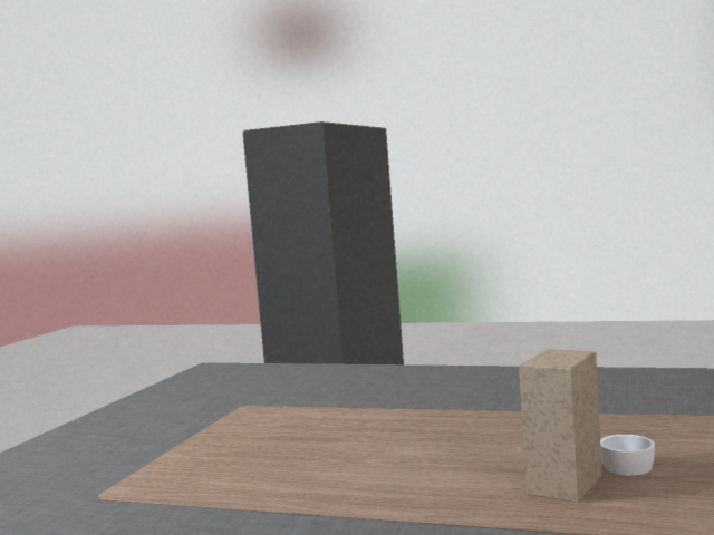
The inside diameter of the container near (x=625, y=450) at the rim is 4.0 cm.
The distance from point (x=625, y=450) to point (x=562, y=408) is 12.9 cm.
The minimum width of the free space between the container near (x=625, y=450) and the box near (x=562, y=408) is 1.0 cm.
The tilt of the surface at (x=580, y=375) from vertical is 0 degrees.
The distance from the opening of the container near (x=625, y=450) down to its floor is 1.6 cm.
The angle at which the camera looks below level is 6 degrees.
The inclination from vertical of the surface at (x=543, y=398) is 0 degrees.
